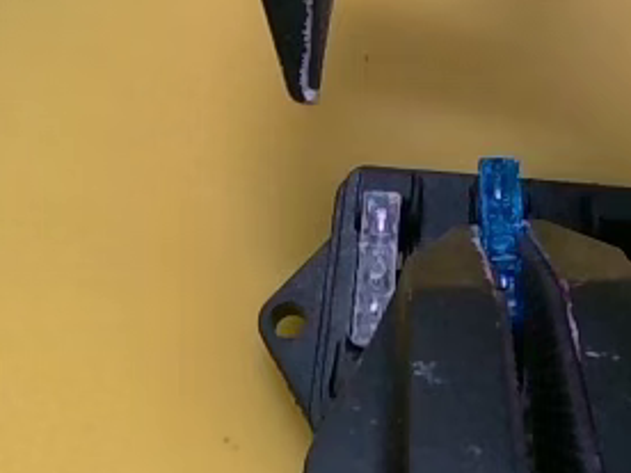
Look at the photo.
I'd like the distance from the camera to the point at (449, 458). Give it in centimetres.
About 6.2 centimetres

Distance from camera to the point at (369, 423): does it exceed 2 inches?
Yes

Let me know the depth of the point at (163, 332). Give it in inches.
About 5.3 inches

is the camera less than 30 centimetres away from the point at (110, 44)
Yes

